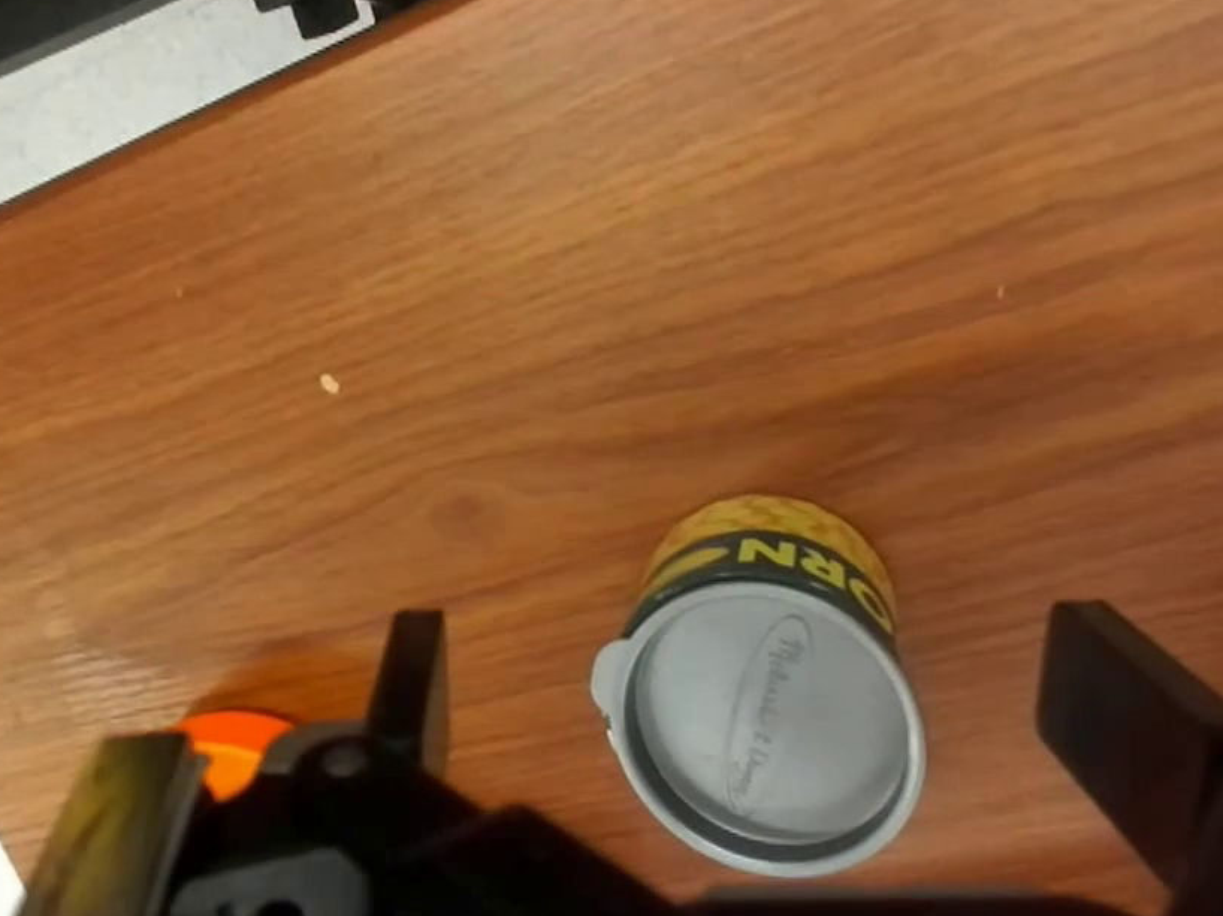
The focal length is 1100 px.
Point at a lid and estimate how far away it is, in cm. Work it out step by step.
Pixel: (749, 689)
Edge pixels: (675, 600), (859, 858)
Span in pixels = sqrt((859 - 675)^2 + (858 - 600)^2) = 317 px
Real span ≈ 6.3 cm
Depth = focal length * real span / span in pixels = 1100 * 6.3 / 317 = 21.9 cm
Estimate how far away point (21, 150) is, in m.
1.147
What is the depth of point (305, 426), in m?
0.299
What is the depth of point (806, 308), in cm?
25.7
